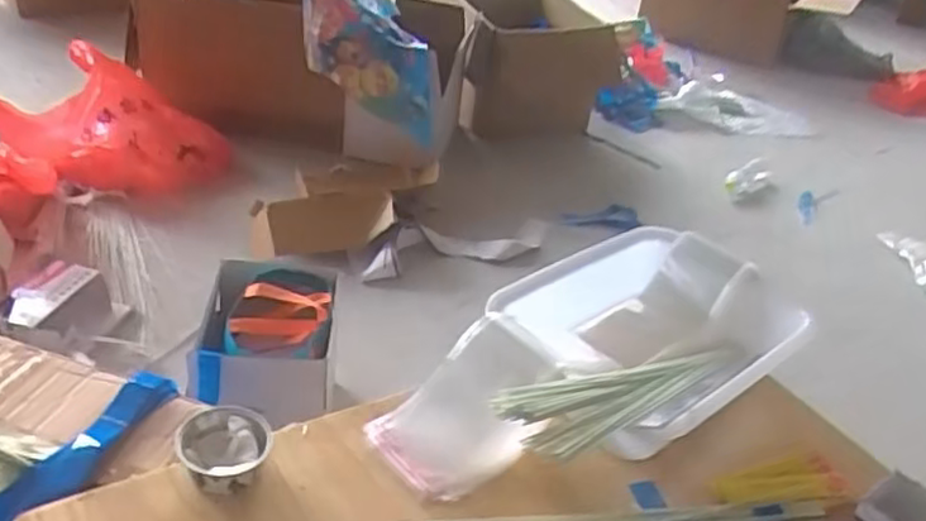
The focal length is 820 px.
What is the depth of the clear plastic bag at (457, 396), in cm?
81.1
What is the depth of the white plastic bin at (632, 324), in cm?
93.7
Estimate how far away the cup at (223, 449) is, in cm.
74.8
